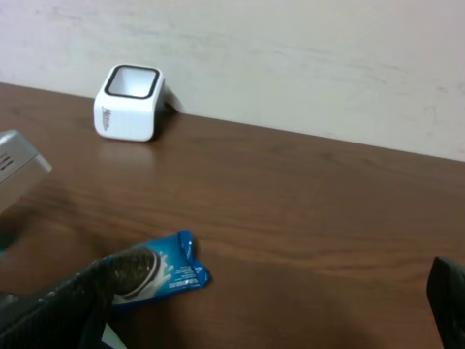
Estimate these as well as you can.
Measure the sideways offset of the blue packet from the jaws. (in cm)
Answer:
Left: 9 centimetres.
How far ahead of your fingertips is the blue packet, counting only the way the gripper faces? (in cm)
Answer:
Approximately 13 centimetres.
